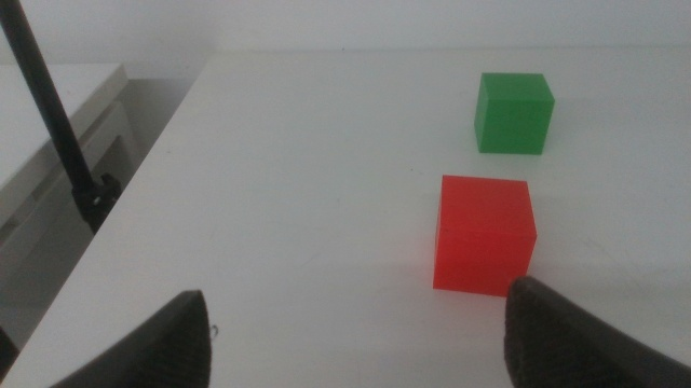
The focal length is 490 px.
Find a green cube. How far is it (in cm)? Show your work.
Pixel: (515, 112)
Opposite edges: (512, 153), (516, 73)
Size in pixels = √((516 − 512)² + (153 − 73)²) = 80 px
Actual size ≈ 6.9 cm
Depth = focal length × actual size ÷ size in pixels = 490 × 6.9 ÷ 80 = 42.3 cm
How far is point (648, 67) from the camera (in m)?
0.564
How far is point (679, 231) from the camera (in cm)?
33.2
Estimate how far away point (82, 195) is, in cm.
43.9
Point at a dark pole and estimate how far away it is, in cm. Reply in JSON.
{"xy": [54, 120], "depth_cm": 39.6}
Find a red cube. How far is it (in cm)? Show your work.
Pixel: (485, 236)
Opposite edges: (480, 293), (491, 179)
Size in pixels = √((491 − 480)² + (293 − 179)²) = 115 px
Actual size ≈ 6.9 cm
Depth = focal length × actual size ÷ size in pixels = 490 × 6.9 ÷ 115 = 29.4 cm
